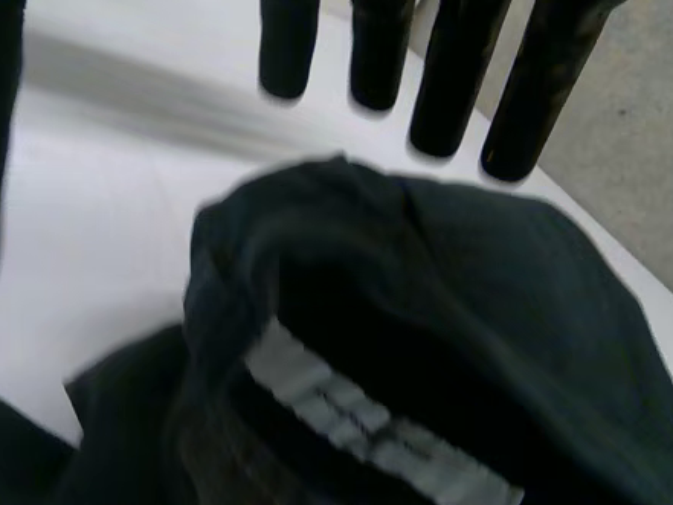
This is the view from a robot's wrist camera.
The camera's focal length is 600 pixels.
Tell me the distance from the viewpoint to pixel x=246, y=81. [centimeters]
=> 45.2 centimeters.
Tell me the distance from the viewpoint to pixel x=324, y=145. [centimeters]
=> 43.6 centimeters.
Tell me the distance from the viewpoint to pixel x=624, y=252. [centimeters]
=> 65.5 centimeters.
